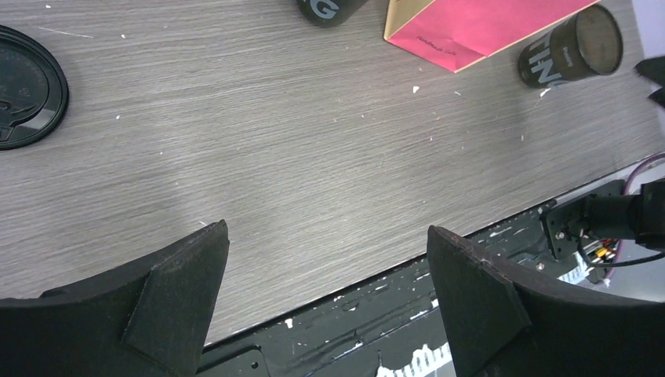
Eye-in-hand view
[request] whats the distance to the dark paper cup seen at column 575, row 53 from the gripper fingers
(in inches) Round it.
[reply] Something like 17 in.
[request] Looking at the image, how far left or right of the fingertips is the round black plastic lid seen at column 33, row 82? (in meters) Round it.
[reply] 0.23 m to the left, roughly.
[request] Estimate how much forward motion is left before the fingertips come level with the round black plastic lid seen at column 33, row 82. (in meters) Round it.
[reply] Roughly 0.15 m ahead of the tips.
